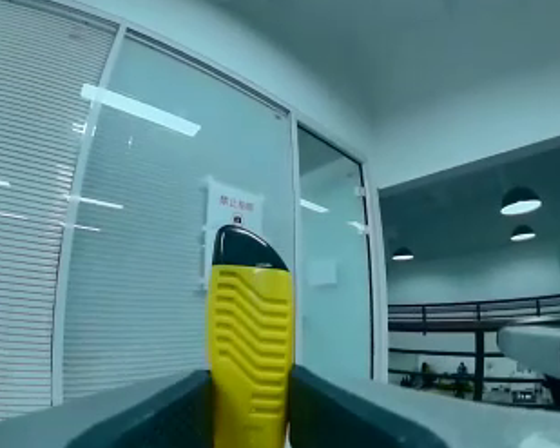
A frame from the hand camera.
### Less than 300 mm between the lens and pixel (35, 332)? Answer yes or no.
No

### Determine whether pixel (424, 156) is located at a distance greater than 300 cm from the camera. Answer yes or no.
No

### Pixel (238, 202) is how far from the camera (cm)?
124.1

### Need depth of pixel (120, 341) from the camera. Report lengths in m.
0.777

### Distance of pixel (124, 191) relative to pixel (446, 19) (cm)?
283.9

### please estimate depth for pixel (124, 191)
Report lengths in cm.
89.1

